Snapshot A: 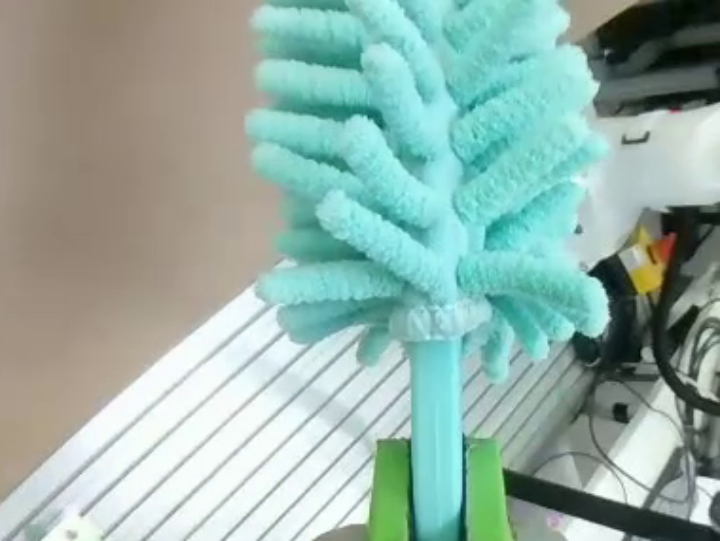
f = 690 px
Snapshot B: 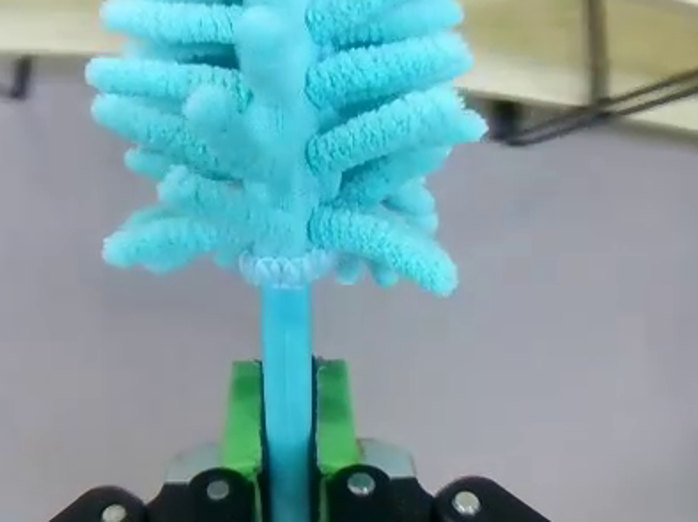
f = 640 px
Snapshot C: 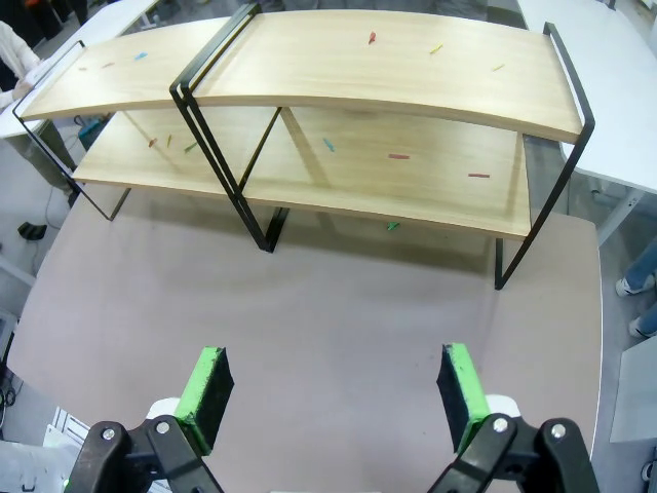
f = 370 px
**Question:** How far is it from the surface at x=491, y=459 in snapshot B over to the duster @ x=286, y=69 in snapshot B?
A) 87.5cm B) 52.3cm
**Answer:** B

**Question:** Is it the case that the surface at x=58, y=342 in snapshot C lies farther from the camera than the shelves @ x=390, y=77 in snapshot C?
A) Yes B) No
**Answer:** A

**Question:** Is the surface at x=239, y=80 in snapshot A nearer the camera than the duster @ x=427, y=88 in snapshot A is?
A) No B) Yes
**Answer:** A

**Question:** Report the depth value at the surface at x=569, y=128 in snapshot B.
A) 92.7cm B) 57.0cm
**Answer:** B

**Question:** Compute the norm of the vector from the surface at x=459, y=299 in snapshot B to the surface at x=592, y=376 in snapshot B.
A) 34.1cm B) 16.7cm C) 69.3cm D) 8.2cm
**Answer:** B

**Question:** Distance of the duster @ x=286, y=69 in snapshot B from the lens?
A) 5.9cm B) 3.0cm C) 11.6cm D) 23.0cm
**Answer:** C

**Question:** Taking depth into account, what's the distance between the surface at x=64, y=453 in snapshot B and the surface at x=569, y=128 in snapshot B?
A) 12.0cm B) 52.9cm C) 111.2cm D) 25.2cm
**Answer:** B

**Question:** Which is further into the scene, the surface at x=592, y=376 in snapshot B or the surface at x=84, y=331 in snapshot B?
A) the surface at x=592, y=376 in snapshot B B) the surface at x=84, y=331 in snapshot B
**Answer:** A

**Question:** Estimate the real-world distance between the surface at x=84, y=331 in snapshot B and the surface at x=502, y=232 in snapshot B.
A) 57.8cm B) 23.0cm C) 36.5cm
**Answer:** C

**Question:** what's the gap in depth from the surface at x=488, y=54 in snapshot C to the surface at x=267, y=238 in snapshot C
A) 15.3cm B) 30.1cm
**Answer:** B

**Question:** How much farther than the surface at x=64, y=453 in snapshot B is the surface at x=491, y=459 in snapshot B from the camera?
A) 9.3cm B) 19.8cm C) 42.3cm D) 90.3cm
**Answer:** A

